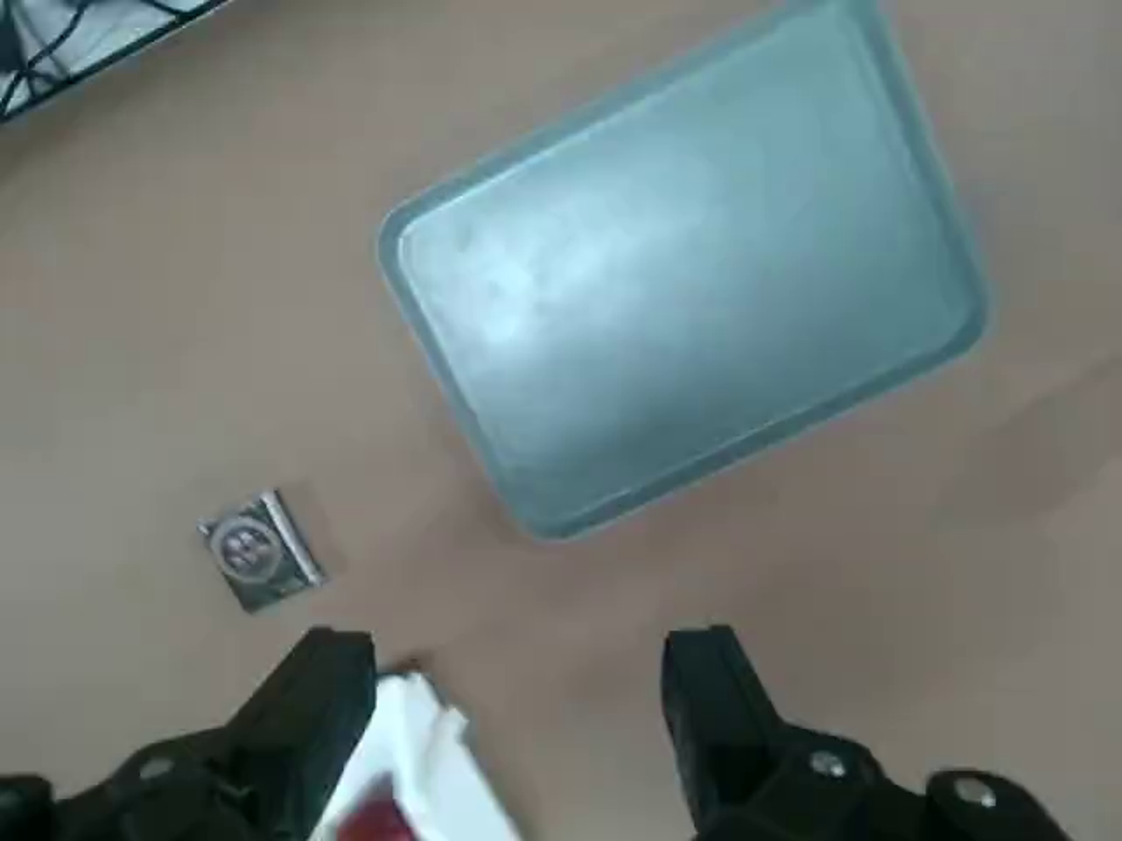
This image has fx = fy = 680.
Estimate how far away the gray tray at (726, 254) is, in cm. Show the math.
True span: about 35.5 cm
Opposite edges: (442, 384), (933, 151)
Span in pixels = sqrt((933 - 442)^2 + (384 - 151)^2) = 543 px
Distance from the camera = focal length * true span / span in pixels = 680 * 35.5 / 543 = 44.5 cm
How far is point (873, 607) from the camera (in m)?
0.489
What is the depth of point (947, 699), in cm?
50.0
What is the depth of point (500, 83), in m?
0.436
